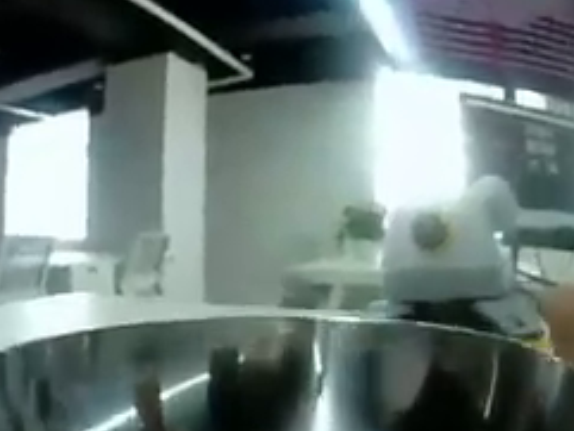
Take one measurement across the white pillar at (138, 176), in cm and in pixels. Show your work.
Real size ≈ 106.8 cm
Edge pixels: (88, 176), (203, 177)
Size in the image = √((203 − 88)² + (177 − 176)²) = 115 px
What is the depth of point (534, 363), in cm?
15.8
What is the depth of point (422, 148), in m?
4.211
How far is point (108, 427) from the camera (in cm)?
19.9
